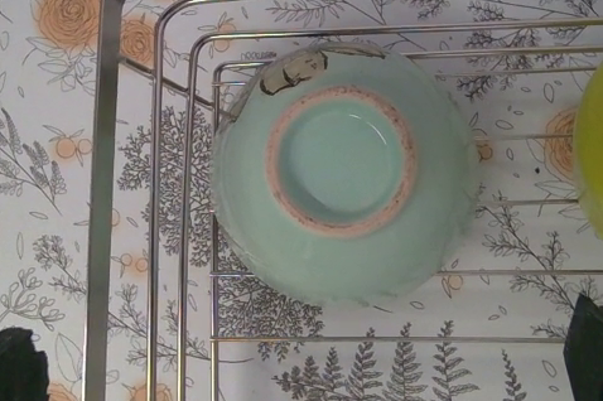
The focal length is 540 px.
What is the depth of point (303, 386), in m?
0.265
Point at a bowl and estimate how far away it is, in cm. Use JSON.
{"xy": [343, 151], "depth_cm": 18.9}
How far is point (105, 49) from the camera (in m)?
0.179
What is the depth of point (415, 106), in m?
0.198
